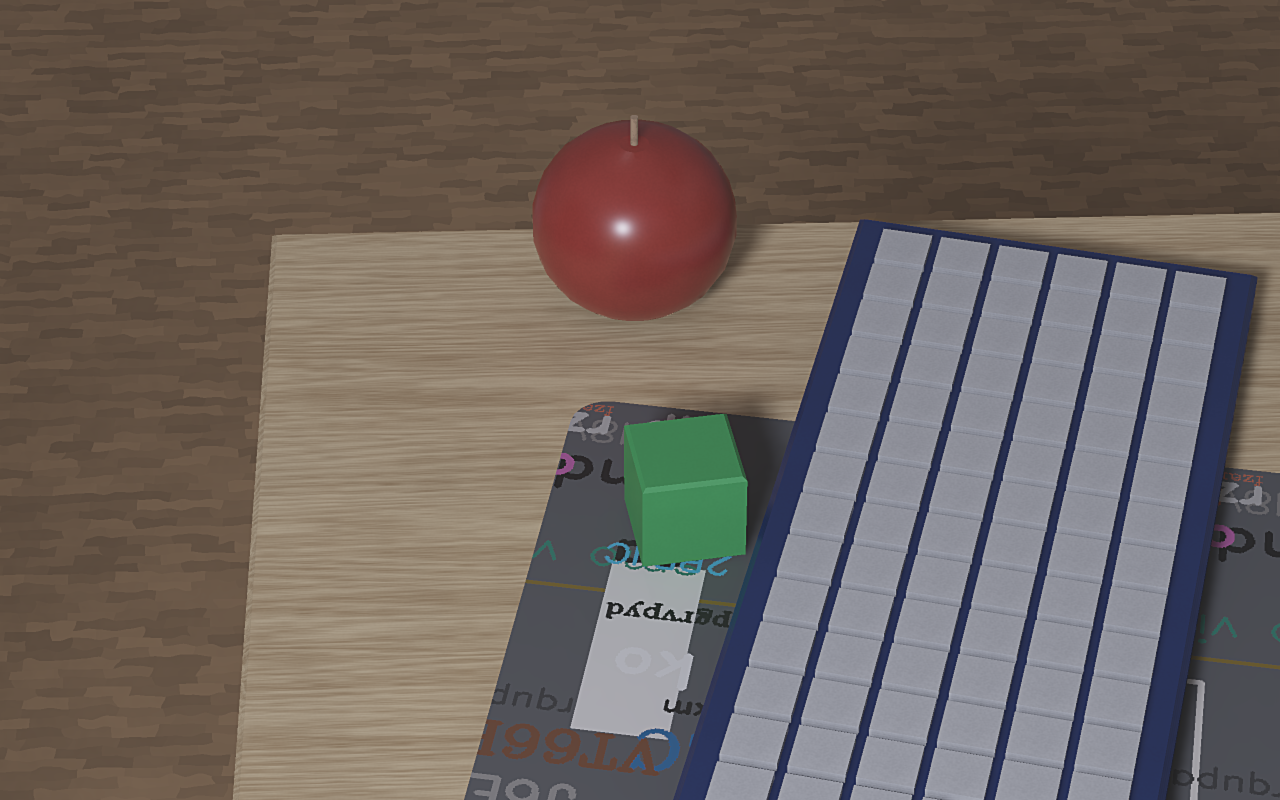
How distant is the spot at pixel <1004, 207> from the cube @ <685, 490>?
A. 1.57 meters
B. 2.26 meters
C. 1.09 meters
A. 1.57 meters
Tell me: the spot at pixel <534, 119> or the spot at pixel <704, 275>, which is nearer the camera?
A. the spot at pixel <534, 119>
B. the spot at pixel <704, 275>
B. the spot at pixel <704, 275>
Distance from camera to the spot at pixel <189, 767> minus distance to the spot at pixel <1060, 403>: what is it?
A. 0.51 meters
B. 2.20 meters
C. 0.25 meters
D. 1.06 meters
D. 1.06 meters
Does the gap between the lens and the spot at pixel <349, 225> exceed 1 meter?
A. Yes
B. No
A. Yes
What's the distance from my viewpoint to the cube @ <685, 490>?
A. 1.04 meters
B. 9.52 meters
C. 4.55 meters
D. 2.18 meters
A. 1.04 meters
How far would I have to move to get from the spot at pixel <1060, 403> to the spot at pixel <1014, 213> in a straight line?
A. 1.50 meters
B. 2.96 meters
C. 4.17 meters
D. 2.11 meters
A. 1.50 meters
